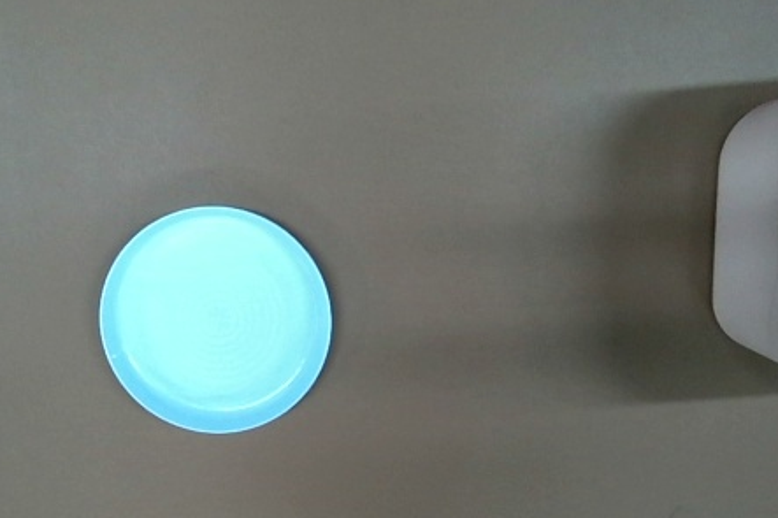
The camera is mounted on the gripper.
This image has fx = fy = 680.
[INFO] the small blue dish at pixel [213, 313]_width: 18.6 centimeters
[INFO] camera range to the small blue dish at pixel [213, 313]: 56.1 centimeters
